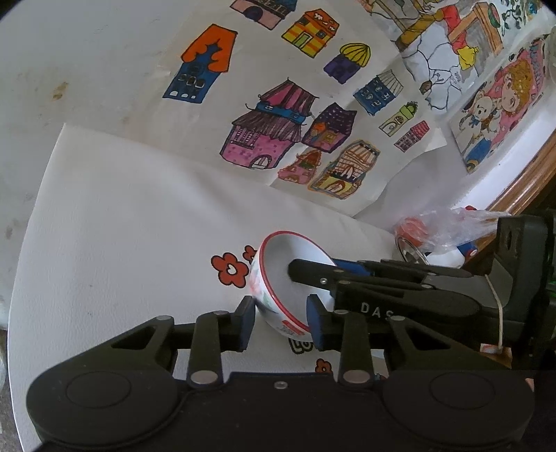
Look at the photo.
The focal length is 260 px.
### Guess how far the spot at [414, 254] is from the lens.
47.5 centimeters

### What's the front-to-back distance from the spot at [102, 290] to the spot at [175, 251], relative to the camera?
5.3 centimeters

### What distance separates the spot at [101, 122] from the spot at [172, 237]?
14.0 centimeters

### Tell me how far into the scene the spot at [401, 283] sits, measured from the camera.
14.7 centimeters

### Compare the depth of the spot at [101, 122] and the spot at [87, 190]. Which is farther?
the spot at [101, 122]

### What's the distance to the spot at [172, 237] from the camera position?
18.0 centimeters

